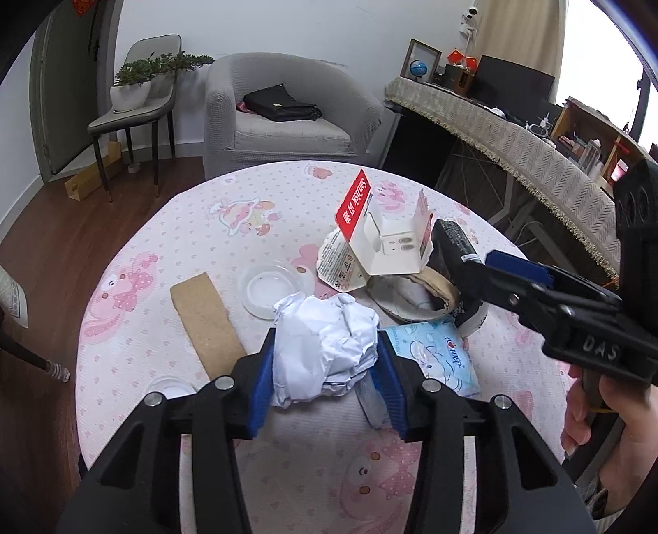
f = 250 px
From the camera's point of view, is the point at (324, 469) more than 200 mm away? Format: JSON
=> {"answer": false}
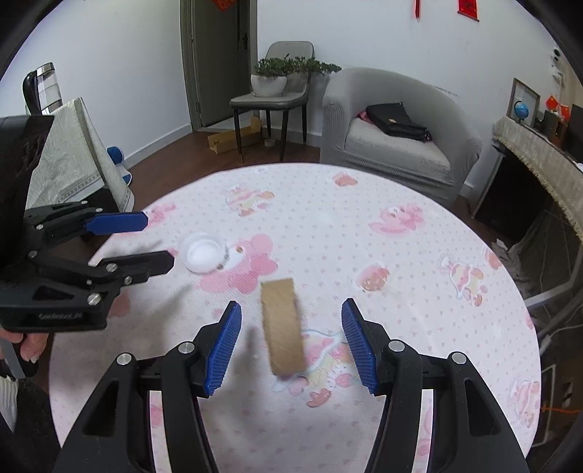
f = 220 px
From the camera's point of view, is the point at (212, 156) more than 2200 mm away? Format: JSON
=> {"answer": false}
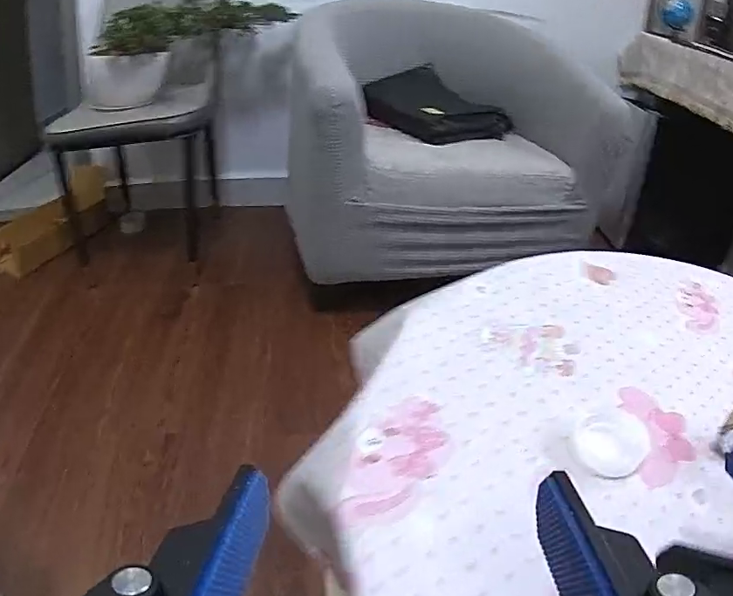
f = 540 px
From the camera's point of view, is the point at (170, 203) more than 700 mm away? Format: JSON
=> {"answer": true}
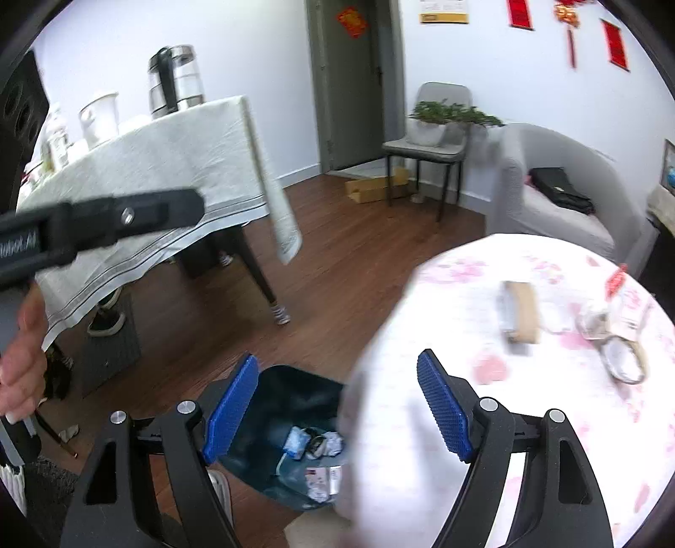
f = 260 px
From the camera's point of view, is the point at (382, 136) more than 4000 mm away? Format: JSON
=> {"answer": false}
